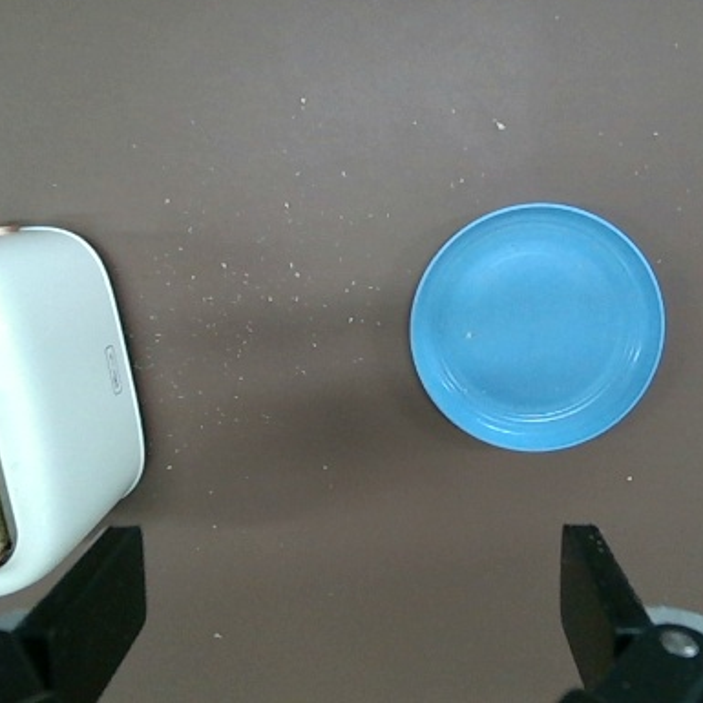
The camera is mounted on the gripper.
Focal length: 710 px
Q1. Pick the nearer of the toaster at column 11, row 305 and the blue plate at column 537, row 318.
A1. the toaster

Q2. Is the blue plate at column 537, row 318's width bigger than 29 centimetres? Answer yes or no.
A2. no

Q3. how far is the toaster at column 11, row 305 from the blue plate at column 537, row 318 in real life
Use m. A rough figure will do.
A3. about 0.37 metres

